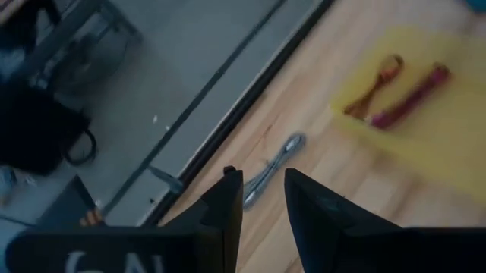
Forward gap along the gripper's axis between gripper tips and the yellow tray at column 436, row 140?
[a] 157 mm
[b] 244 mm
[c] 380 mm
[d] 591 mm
b
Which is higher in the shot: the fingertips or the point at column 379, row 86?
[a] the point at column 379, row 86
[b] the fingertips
a
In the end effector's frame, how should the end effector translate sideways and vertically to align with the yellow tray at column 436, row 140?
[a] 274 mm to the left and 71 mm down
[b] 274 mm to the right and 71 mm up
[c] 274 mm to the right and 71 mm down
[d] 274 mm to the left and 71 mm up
c
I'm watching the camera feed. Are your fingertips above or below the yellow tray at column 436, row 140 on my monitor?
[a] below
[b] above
a
